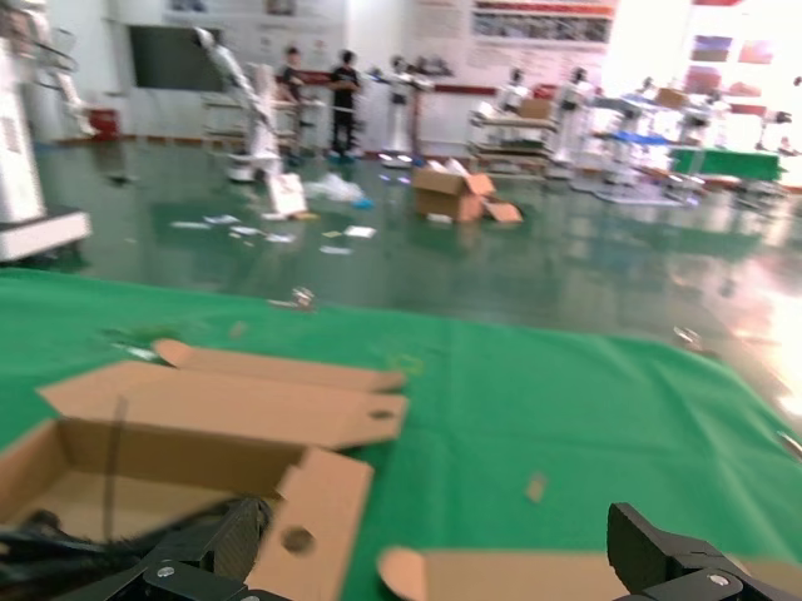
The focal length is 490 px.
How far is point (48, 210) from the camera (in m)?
2.819
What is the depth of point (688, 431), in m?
0.524
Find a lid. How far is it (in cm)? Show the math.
Position in the image: (182, 356)
Edge pixels: (156, 351), (403, 386)
Apparent span = √((403 - 156)² + (386 - 351)²) = 249 px
Physical span ≈ 29.8 cm
Distance = focal length × physical span / apparent span = 490 × 29.8 / 249 = 58.6 cm
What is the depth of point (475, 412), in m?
0.541
